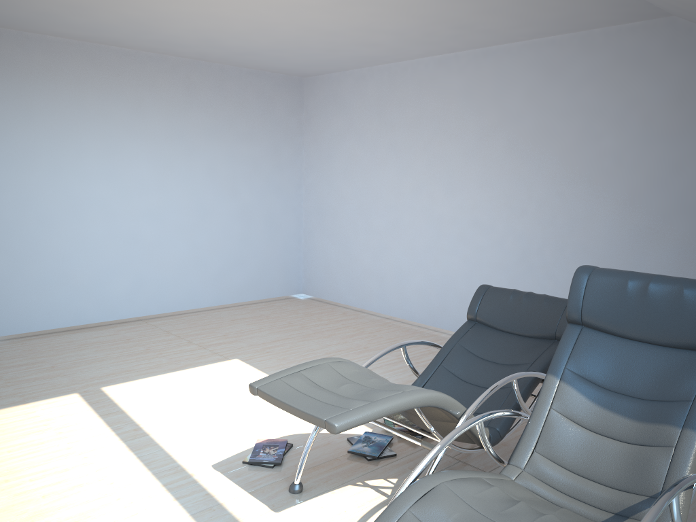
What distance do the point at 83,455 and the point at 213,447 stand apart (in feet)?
2.42

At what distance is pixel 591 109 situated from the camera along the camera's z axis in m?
5.16

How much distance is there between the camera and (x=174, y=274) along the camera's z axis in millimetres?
7010

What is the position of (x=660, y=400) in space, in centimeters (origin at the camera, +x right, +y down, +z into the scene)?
(128, 57, 246)

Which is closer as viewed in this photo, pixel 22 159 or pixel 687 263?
pixel 687 263

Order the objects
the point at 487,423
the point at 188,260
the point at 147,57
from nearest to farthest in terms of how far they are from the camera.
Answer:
the point at 487,423 → the point at 147,57 → the point at 188,260

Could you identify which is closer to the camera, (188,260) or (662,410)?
(662,410)

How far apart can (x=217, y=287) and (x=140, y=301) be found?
3.22 ft

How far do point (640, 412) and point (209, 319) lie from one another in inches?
206

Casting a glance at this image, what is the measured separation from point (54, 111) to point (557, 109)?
4.79 metres

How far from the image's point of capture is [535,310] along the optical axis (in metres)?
3.70

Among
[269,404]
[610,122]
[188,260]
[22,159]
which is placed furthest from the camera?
[188,260]

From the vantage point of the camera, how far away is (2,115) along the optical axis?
5638 mm

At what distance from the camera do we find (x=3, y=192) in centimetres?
572

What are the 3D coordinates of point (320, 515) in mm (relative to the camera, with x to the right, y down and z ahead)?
(-135, 1249, 2957)

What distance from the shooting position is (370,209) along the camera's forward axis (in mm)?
7234

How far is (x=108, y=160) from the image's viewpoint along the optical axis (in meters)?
6.35

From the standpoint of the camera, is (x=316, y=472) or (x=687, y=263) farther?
(x=687, y=263)

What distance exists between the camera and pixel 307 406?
256cm

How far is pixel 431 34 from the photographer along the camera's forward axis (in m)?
5.41

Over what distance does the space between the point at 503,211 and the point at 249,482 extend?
3.73 metres

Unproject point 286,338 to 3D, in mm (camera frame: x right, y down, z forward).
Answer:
(-629, 795, 6159)

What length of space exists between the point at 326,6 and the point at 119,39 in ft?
8.13
